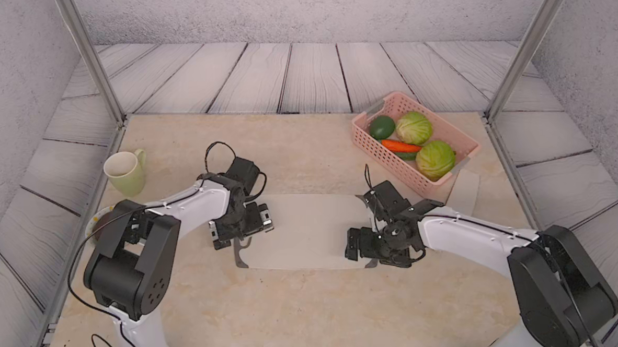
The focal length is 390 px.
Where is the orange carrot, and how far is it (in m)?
(397, 146), 1.122 m
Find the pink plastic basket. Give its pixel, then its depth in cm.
(397, 104), 120.1 cm
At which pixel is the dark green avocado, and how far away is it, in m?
(381, 127), 1.150 m
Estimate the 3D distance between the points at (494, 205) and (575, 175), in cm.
19.1
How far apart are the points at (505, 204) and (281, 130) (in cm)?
64.6
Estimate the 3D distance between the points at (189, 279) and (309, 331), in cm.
29.4
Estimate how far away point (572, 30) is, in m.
0.933
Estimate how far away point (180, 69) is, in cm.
114.5
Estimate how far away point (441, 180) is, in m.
0.976
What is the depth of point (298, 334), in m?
0.822
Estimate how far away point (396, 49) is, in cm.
109.7
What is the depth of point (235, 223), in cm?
82.1
